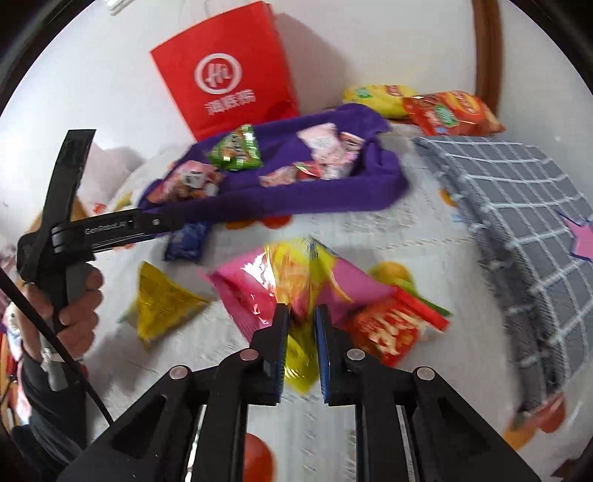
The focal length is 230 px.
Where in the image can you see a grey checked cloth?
(519, 222)

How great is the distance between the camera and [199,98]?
33.1 cm

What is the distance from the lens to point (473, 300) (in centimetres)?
14.0

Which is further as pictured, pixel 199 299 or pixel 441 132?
pixel 441 132

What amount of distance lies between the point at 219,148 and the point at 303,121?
0.486ft

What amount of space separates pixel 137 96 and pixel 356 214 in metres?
0.633

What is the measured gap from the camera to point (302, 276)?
114 millimetres

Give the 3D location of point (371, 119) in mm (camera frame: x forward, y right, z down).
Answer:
(280, 102, -195)

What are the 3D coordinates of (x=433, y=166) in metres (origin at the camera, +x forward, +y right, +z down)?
(0.236, 0.165, -0.108)

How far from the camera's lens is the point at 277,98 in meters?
0.347

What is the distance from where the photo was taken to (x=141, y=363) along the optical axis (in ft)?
0.524

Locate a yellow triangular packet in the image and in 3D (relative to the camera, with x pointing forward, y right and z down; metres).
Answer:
(163, 303), at (0.156, -0.110, 0.040)

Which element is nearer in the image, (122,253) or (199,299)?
(199,299)

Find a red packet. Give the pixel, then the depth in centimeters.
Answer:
(393,329), 12.2 centimeters

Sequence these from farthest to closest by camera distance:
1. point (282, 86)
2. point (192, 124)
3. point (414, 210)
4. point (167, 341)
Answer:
1. point (192, 124)
2. point (282, 86)
3. point (414, 210)
4. point (167, 341)

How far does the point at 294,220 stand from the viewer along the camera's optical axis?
23.3 cm

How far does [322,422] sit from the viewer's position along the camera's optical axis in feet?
0.380

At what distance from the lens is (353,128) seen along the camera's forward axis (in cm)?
30.6

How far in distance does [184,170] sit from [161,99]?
0.312 meters

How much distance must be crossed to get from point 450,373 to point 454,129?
343 mm
